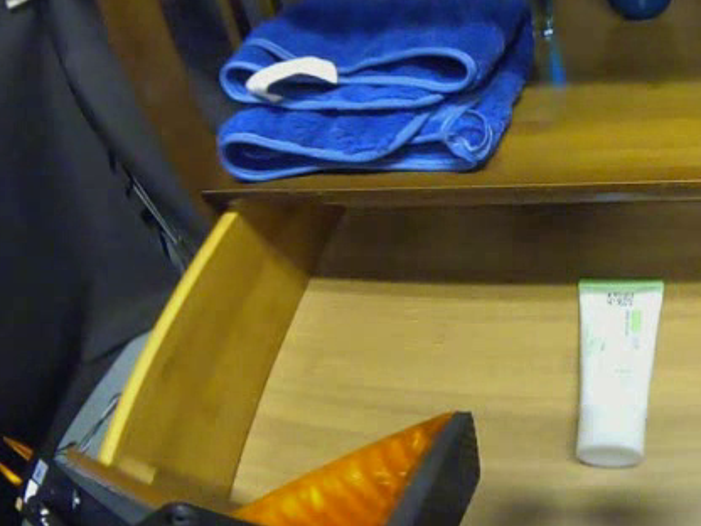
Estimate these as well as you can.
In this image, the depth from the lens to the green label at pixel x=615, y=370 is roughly 28.4 cm.
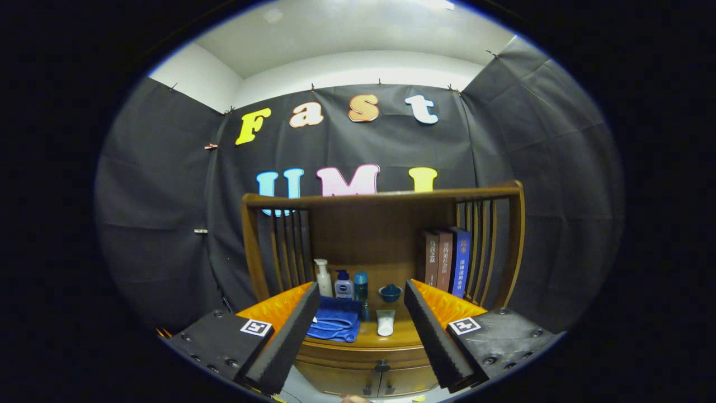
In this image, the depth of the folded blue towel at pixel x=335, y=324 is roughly 34.3 cm.
